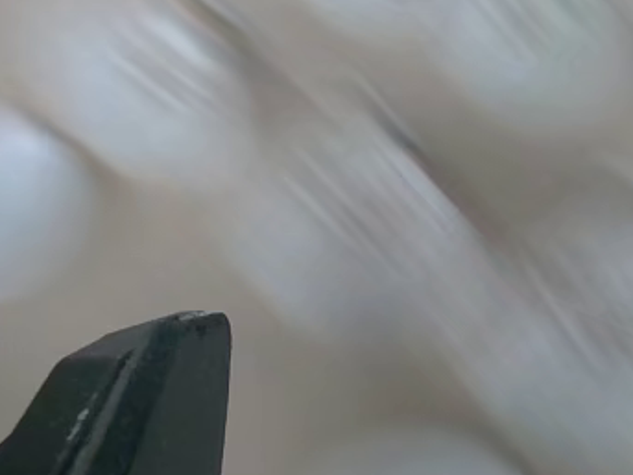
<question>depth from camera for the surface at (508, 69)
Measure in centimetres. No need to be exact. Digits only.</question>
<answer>24</answer>
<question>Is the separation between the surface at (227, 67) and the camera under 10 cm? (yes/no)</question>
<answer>No.</answer>
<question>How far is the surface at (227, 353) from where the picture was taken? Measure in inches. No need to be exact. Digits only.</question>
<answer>4</answer>
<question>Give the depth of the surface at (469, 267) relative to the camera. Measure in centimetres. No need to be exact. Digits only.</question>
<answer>20</answer>
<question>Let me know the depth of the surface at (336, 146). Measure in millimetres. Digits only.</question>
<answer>234</answer>
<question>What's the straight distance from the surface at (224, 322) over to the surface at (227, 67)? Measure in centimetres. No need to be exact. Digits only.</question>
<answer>17</answer>
